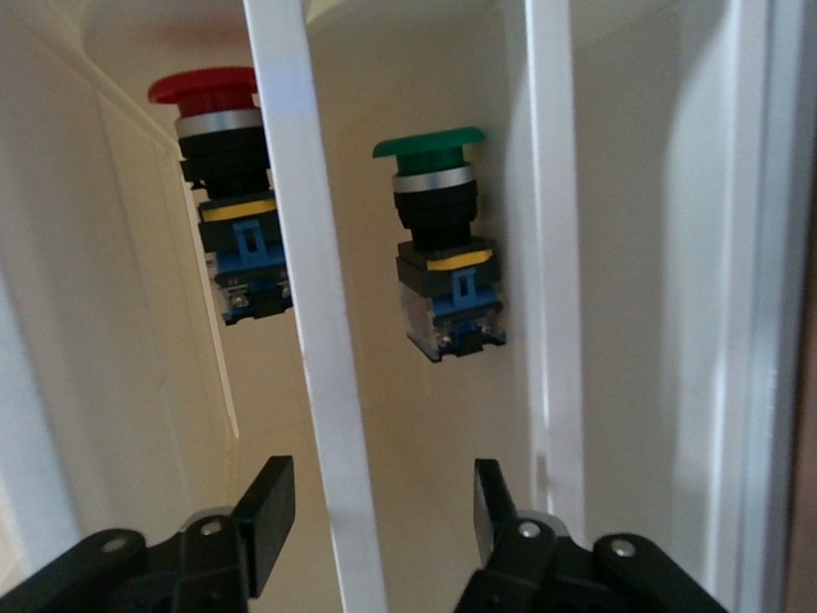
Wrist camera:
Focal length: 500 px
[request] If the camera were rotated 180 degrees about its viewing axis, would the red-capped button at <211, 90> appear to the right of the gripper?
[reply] yes
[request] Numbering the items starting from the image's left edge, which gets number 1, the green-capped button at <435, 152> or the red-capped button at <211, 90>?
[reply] the red-capped button
